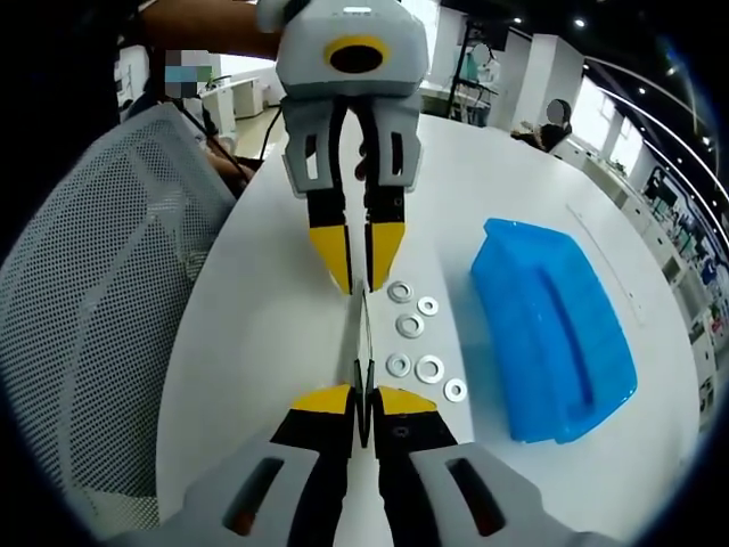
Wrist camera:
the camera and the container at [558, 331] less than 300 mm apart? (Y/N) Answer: Y
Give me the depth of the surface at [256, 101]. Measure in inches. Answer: 114.8 in
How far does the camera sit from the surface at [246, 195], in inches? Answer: 9.9 in
